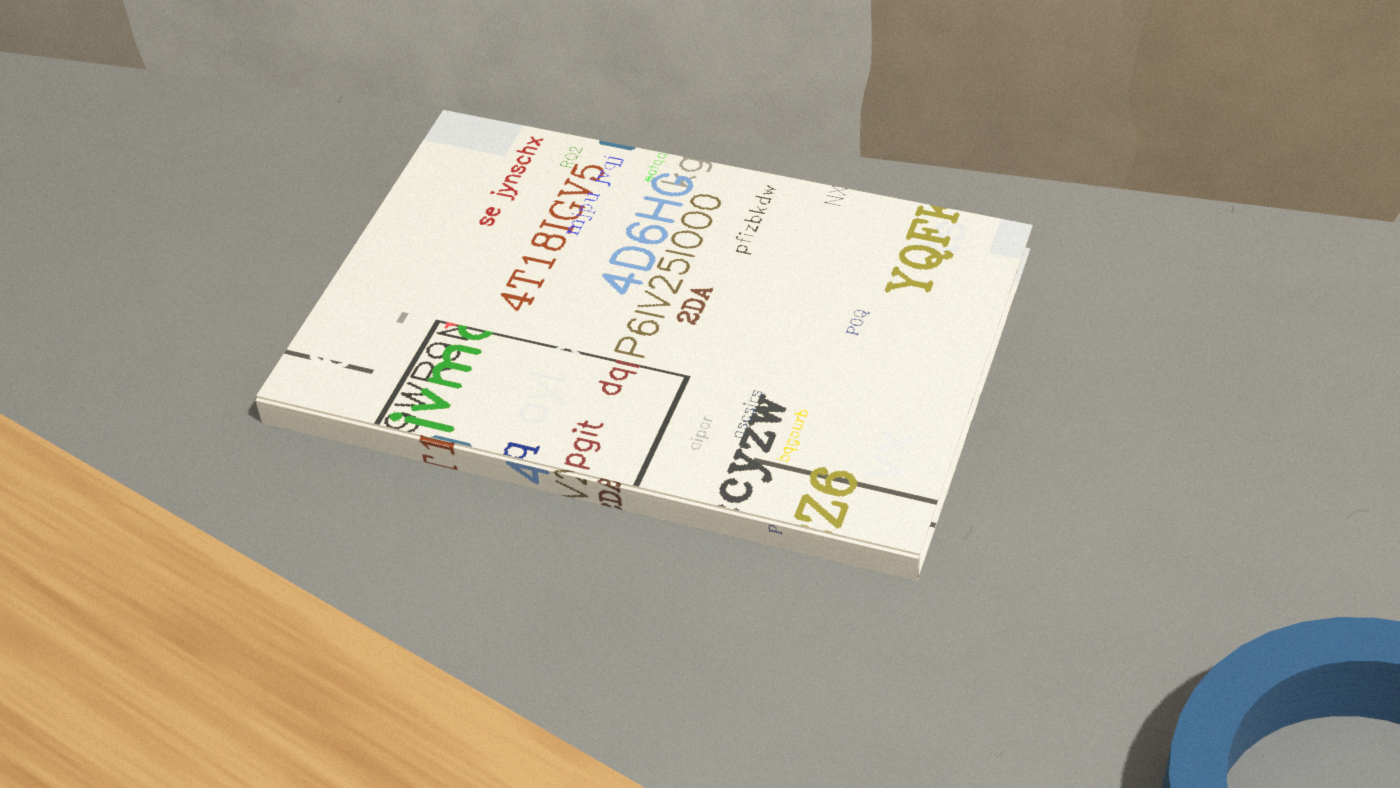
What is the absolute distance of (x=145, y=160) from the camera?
0.698 metres

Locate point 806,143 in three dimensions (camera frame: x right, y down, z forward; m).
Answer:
(0.049, -0.116, 0.967)

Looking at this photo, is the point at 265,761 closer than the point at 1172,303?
Yes

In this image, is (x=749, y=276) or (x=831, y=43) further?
(x=831, y=43)

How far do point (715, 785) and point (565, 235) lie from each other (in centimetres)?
19.8

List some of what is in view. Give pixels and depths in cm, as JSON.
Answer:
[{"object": "book", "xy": [662, 338], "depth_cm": 61.7}]

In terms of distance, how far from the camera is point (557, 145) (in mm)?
679

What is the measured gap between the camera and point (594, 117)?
3.233ft

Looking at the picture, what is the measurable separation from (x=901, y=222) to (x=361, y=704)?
0.226m

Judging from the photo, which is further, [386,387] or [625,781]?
[386,387]

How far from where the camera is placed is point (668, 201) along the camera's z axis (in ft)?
2.158

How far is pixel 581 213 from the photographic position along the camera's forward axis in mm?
656

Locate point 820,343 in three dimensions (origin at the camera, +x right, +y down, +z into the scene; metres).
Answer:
(0.035, -0.015, 0.613)

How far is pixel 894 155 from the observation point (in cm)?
96.0

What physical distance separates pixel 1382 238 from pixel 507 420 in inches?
10.94

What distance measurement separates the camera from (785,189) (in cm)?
66.0

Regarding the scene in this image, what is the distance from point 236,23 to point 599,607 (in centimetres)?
52.7

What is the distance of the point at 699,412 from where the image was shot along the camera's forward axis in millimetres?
596
